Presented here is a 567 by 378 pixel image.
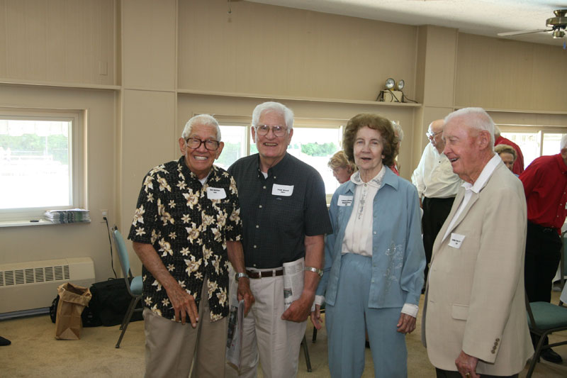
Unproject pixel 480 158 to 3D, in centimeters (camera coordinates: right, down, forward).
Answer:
(73, -11, 179)

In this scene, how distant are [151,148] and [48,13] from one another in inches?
63.2

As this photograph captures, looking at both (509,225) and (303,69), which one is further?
(303,69)

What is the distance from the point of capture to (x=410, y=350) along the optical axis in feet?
12.9

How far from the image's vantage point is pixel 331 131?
6.48m

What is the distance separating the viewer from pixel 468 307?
1.75 meters

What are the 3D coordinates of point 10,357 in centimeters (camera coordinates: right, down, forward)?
(-210, 129, 371)

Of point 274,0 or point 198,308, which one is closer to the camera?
point 198,308

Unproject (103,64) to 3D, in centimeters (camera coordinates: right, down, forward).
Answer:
(-183, -127, 492)

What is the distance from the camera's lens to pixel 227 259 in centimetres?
228

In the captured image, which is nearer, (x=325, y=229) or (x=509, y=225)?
(x=509, y=225)

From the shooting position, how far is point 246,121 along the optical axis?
585 centimetres

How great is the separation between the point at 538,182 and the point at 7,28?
15.9 ft

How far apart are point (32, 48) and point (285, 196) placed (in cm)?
367

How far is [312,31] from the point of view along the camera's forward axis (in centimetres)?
599

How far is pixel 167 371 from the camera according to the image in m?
2.11

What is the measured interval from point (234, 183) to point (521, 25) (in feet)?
19.1

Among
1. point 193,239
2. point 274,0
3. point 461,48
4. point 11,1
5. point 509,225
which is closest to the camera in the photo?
point 509,225

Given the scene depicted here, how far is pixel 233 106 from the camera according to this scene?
223 inches

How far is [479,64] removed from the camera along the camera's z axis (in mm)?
7078

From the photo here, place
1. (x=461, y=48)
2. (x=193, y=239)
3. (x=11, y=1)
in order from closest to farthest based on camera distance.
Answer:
(x=193, y=239)
(x=11, y=1)
(x=461, y=48)

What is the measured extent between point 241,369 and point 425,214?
10.2 feet

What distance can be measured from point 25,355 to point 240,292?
8.02ft
